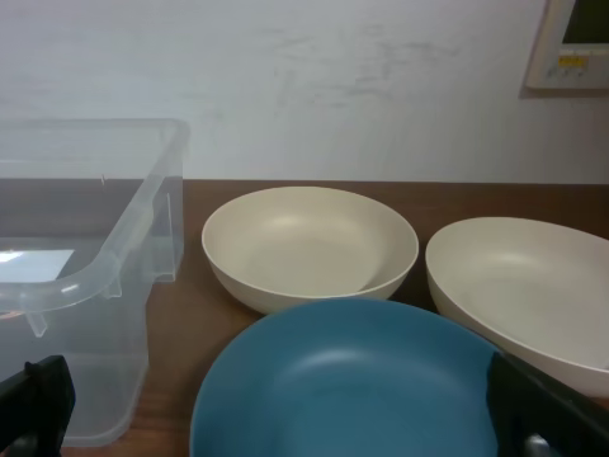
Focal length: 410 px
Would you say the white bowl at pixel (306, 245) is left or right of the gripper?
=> Right for the white bowl at pixel (306, 245).
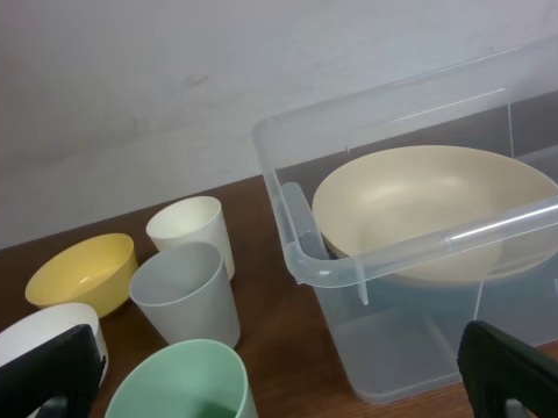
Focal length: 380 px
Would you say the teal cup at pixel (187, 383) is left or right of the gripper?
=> Left for the teal cup at pixel (187, 383).
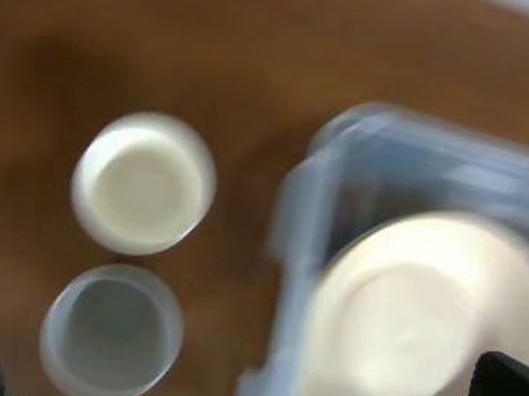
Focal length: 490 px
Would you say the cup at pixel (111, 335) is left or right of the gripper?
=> Left for the cup at pixel (111, 335).
